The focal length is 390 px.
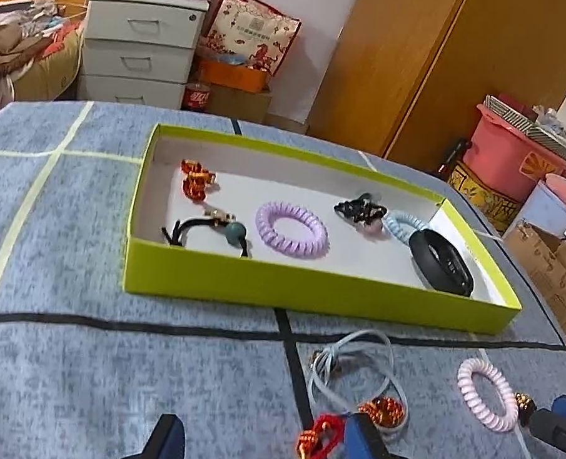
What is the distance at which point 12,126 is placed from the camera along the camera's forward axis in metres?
0.28

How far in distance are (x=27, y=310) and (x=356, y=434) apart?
15.1 centimetres

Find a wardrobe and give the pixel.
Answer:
(475, 13)

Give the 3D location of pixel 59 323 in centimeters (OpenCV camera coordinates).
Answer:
(-10.1, 3.8, 14.8)

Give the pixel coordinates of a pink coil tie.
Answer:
(488, 395)

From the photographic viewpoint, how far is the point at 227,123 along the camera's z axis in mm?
394

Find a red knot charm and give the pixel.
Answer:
[322,439]

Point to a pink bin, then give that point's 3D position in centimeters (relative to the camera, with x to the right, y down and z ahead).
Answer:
(513, 153), at (64.8, -25.3, 95.1)

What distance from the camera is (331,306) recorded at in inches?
8.16

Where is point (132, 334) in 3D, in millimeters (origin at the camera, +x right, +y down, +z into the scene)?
(-67, 45, 158)

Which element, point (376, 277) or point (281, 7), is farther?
point (281, 7)

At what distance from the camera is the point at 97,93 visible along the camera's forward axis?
1.18 metres

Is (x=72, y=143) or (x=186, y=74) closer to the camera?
(x=72, y=143)

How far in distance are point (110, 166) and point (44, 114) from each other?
130mm

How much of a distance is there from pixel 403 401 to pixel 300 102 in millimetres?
1807

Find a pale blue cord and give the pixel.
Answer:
(350, 360)

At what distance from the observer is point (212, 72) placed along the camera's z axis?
145.5cm

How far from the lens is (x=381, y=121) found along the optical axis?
117.2 cm

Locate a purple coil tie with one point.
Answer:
(291, 228)

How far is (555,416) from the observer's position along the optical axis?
16.7 cm

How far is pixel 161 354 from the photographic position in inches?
6.14
